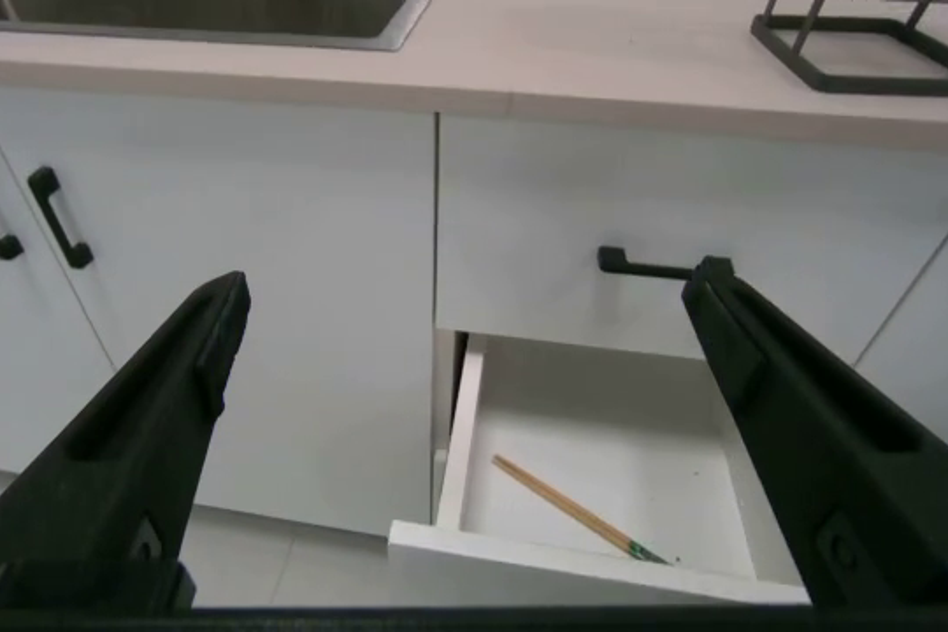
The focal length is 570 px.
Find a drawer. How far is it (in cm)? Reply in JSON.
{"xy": [827, 218], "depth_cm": 41.3}
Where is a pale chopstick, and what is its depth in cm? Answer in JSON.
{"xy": [574, 509], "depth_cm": 60.3}
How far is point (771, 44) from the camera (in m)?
0.432
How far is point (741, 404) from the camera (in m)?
0.109
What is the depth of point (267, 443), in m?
0.699
